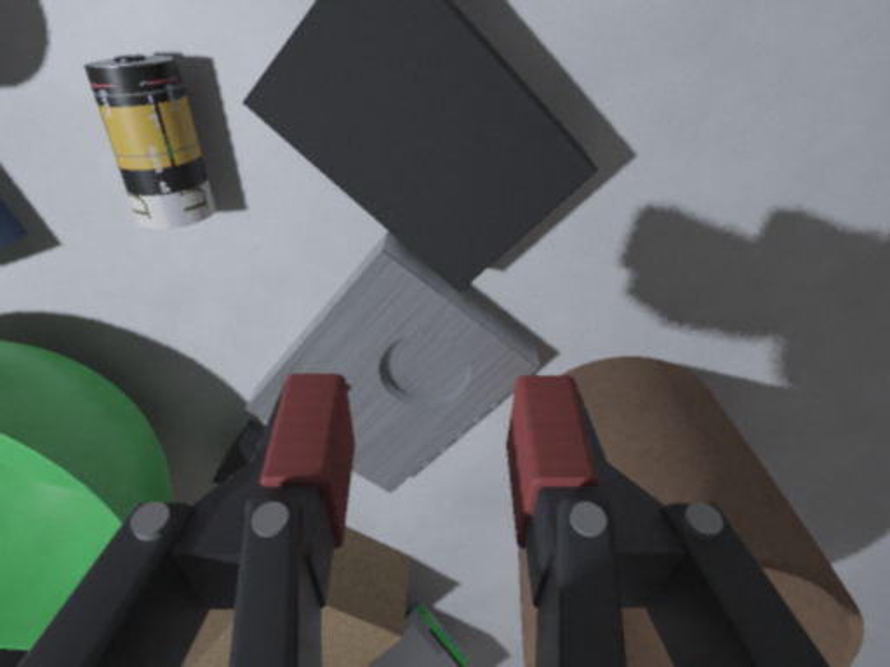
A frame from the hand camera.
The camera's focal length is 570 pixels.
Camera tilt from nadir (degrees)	33
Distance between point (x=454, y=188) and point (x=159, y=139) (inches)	4
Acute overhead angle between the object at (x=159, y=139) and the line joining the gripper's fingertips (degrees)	87
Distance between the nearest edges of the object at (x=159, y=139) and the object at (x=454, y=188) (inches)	1
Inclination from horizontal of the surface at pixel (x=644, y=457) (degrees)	87
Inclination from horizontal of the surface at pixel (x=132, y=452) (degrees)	78
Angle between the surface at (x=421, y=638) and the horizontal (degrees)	90
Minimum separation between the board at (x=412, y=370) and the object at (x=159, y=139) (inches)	2
